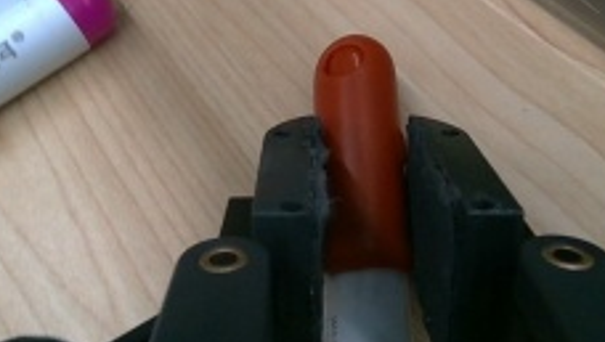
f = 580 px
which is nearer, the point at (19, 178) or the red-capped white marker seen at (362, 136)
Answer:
the red-capped white marker seen at (362, 136)
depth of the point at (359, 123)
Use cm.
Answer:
approximately 9.2 cm
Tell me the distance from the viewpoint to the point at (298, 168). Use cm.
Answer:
approximately 8.2 cm
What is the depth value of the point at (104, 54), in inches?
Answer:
approximately 5.0 in
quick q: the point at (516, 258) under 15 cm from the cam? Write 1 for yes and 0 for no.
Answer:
1
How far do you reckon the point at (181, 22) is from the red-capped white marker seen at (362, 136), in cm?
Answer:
approximately 6.1 cm
